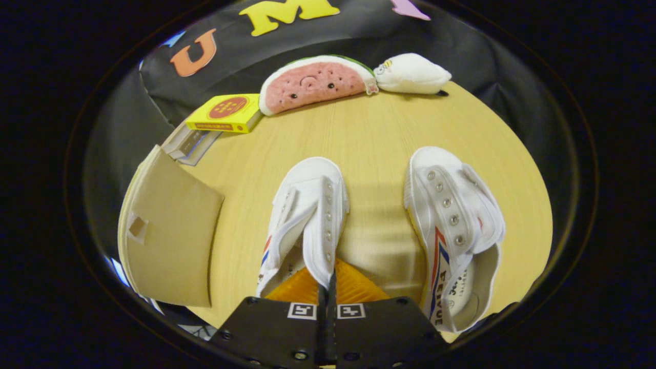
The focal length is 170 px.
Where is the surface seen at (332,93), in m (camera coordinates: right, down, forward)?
(0.000, -0.255, 0.329)

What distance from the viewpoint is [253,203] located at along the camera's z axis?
0.230 metres

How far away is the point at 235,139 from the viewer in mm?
389

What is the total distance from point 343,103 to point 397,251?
0.380 meters

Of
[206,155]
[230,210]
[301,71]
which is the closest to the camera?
[230,210]

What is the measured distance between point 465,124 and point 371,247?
32.6 centimetres

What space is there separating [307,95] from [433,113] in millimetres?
287

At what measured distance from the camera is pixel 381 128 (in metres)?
0.262

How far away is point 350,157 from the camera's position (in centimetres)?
23.6

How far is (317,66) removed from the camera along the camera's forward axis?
27.3 cm

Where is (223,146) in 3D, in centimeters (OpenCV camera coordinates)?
(-31.7, -13.4, 38.6)

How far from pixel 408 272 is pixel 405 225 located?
0.061m

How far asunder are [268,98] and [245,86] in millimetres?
372

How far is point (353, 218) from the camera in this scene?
7.09 inches

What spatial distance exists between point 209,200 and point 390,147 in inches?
12.56

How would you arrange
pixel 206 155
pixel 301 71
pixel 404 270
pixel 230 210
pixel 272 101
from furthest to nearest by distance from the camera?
pixel 206 155 → pixel 272 101 → pixel 301 71 → pixel 230 210 → pixel 404 270

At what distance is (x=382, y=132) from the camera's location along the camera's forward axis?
0.255 metres

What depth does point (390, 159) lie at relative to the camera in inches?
8.47

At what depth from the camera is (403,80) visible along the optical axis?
269 millimetres

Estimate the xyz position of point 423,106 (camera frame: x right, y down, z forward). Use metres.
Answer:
(0.207, -0.214, 0.292)

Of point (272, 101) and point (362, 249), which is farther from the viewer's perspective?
point (272, 101)

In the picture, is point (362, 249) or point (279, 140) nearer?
point (362, 249)

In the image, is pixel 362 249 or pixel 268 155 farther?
pixel 268 155
